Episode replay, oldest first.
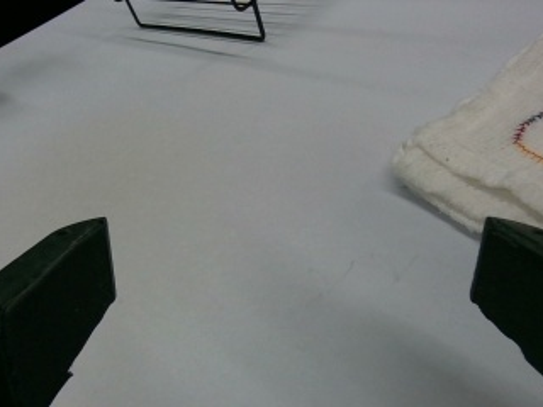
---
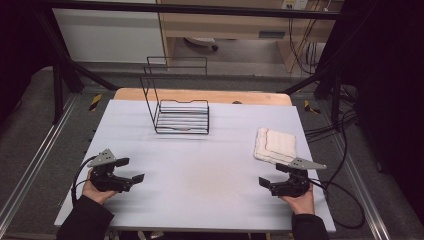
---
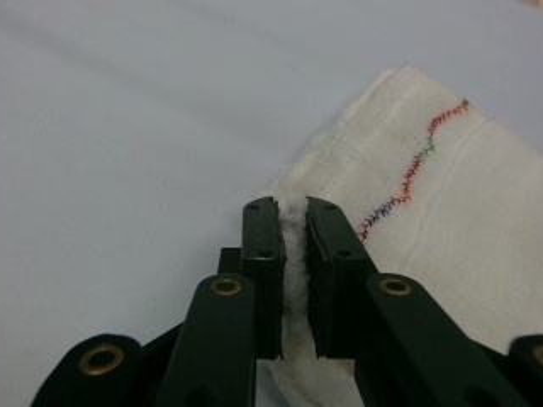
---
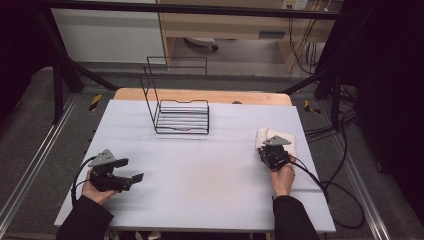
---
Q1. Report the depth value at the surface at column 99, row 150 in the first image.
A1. approximately 266mm

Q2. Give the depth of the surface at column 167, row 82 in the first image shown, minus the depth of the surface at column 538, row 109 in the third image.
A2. 123mm

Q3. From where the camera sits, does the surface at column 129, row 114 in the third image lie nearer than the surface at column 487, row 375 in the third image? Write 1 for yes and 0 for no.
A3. 0

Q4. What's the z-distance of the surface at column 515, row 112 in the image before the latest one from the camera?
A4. approximately 185mm

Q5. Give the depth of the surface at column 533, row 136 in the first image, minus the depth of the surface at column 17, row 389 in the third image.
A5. 72mm

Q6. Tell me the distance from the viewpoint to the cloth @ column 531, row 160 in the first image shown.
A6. approximately 155mm

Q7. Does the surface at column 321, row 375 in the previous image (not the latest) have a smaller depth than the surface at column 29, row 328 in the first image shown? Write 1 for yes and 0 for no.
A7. 0

